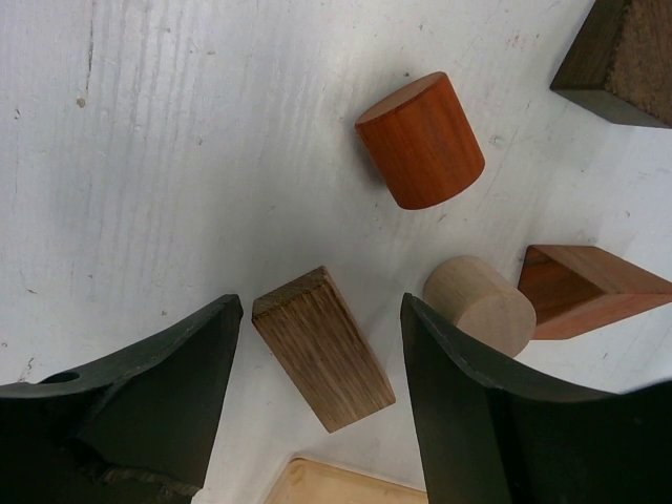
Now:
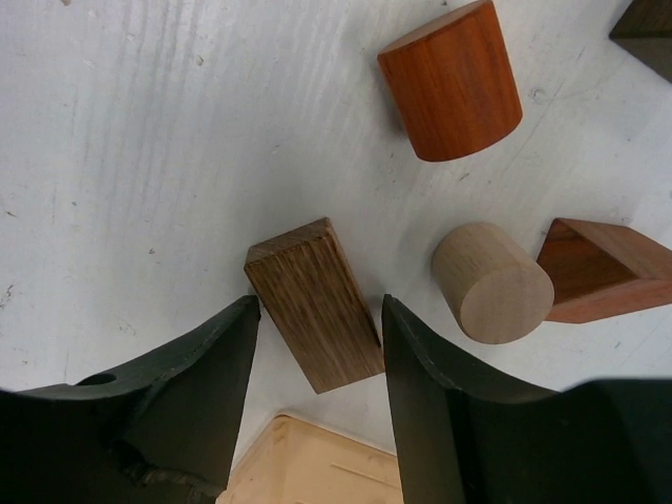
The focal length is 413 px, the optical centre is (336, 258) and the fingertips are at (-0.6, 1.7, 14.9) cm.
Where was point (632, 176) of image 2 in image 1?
[591, 202]
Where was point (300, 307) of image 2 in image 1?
[306, 351]
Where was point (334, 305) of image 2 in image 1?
[338, 345]
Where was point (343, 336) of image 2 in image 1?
[349, 374]
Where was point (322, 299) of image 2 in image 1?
[326, 342]
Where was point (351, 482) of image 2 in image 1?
out of view
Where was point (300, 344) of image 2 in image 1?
[310, 386]
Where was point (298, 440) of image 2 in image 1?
[315, 481]
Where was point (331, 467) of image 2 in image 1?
out of view
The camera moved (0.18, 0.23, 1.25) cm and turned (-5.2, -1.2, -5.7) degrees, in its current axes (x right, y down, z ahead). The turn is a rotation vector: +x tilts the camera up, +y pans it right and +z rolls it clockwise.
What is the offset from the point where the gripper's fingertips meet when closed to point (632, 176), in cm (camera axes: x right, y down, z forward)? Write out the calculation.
Match in image 1: (591, 202)
Lens distortion: small
Corrected for the turn = (591, 202) rotated by (5.2, 1.2, 5.7) degrees = (613, 189)
Shift in x = 613 - 632 = -19 px
Pixels from centre = 613 - 336 = 277 px
Depth = (focal length × move right - pixels from centre × move ahead) / shift = (413 × 0.18 - 277 × 1.25) / (-19) = (74.34 - 346.25) / (-19) = -271.91 / (-19) = 14.3 cm
Right of the camera ≈ 10.4 cm
Down from the camera ≈ -2.9 cm
From the fingertips = (right, down, depth) - fingertips = (10.4, -2.9, 14.3) - (-0.6, 1.7, 14.9) = (11.0, -4.6, -0.6) cm
Would closing now pinch that exact spot? no
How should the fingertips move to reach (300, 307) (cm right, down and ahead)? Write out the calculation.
Match in image 1: (306, 351)
Lens distortion: small
Corrected for the turn = (306, 351) rotated by (5.2, 1.2, 5.7) degrees = (308, 309)
Shift in x = 308 - 300 = 8 px, too small to triangulate
Depth by eye ≈ 13.5 cm
Right of the camera = (x - centre x) × depth / focal length = (300 - 336) × 13.5 / 413 = -1.2 cm
Down from the camera = (y - centre y) × depth / focal length = (307 - 258) × 13.5 / 413 = 1.6 cm
From the fingertips = (right, down, depth) - fingertips = (-1.2, 1.6, 13.5) - (-0.6, 1.7, 14.9) = (-0.6, -0.1, -1.4) cm
Would closing now pinch that exact spot? maybe
